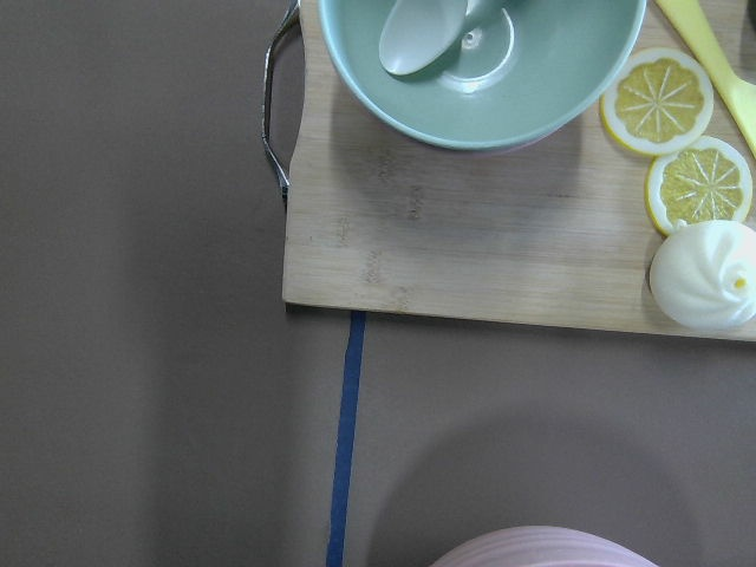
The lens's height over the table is 318 mm.
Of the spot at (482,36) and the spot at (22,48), the spot at (482,36) is higher.
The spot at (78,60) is 0 mm above the table.
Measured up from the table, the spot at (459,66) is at 25 mm.
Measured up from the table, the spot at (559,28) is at 41 mm.
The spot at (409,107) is 44 mm above the table.
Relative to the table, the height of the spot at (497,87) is 30 mm.
